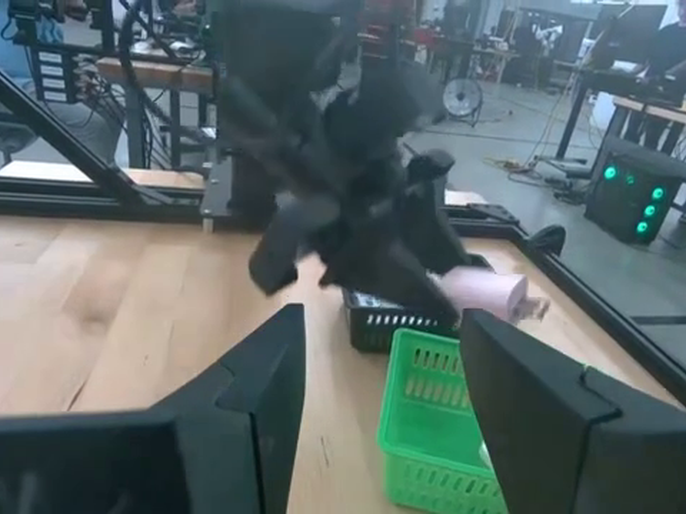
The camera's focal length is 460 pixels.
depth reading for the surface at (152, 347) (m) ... 0.37
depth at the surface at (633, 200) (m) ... 3.07
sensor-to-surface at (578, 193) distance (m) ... 3.77
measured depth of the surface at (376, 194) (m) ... 0.28
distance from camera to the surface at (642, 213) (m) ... 3.02
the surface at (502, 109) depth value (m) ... 4.81
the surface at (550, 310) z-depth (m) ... 0.51
